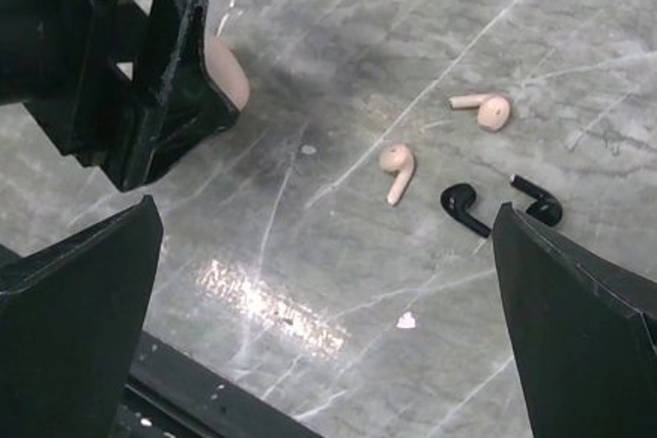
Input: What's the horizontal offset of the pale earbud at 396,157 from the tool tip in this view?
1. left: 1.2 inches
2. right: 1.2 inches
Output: 2.
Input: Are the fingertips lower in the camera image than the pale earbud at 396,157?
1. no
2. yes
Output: 2.
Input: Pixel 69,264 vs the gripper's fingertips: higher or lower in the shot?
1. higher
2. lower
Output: 2.
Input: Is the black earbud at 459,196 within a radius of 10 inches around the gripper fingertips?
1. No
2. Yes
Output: 2.
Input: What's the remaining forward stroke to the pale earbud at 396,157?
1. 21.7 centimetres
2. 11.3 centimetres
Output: 2.
